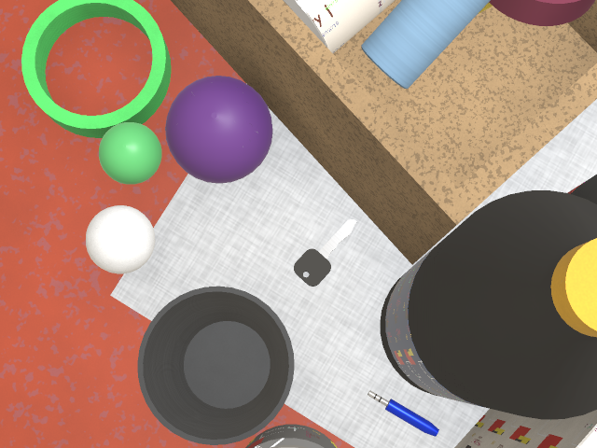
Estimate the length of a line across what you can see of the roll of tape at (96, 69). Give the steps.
True size ≈ 9.5 cm
Edge pixels: (22, 69), (171, 69)
Size in the image = 171 - 22 = 149 px
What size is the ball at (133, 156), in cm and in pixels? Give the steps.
True size ≈ 3.9 cm
Edge pixels: (107, 130), (152, 175)
Size in the image = sqrt((152 - 107)^2 + (175 - 130)^2) = 64 px
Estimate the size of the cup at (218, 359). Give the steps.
True size ≈ 8.6 cm
Edge pixels: (180, 436), (251, 295)
Size in the image = sqrt((251 - 180)^2 + (436 - 295)^2) = 158 px
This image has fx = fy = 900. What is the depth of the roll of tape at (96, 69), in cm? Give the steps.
Depth = focal length * true size / size in the image = 900 * 9.5 / 149 = 57.4 cm
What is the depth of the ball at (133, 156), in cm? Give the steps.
Depth = focal length * true size / size in the image = 900 * 3.9 / 64 = 54.8 cm
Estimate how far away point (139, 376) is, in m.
0.496
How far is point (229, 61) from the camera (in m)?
0.593
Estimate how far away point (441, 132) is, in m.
0.592
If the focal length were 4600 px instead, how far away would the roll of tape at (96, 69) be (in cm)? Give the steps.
Depth = focal length * true size / size in the image = 4600 * 9.5 / 149 = 293.3 cm
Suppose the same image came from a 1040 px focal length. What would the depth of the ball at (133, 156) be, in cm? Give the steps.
Depth = focal length * true size / size in the image = 1040 * 3.9 / 64 = 63.4 cm
